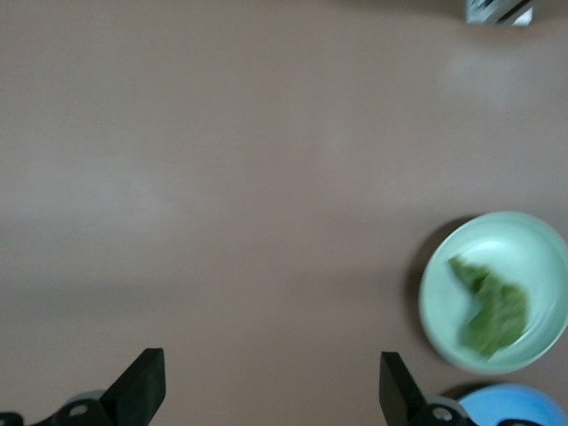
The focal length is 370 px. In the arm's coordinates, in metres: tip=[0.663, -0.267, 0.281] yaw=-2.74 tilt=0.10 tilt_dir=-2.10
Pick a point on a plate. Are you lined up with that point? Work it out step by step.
Plate: pixel (516, 245)
Spot straight below the gripper: (269, 275)
Error right in the picture: about 0.315 m
Error up in the picture: about 0.031 m
Picture right, in the arm's axes = (cos(yaw), sin(yaw)) = (cos(-2.74), sin(-2.74)) = (-0.920, -0.391)
Picture up, in the arm's axes = (-sin(yaw), cos(yaw)) = (0.391, -0.920)
Move = error right * picture right + error up * picture up = 0.315 * (-0.920, -0.391) + 0.031 * (0.391, -0.920) = (-0.278, -0.152) m
New position = tip + move = (0.663, -0.267) + (-0.278, -0.152) = (0.385, -0.419) m
Length of the move = sqrt((-0.278)^2 + (-0.152)^2) = 0.317 m
Lined up (within 0.02 m)? 0.317 >= 0.02, so no
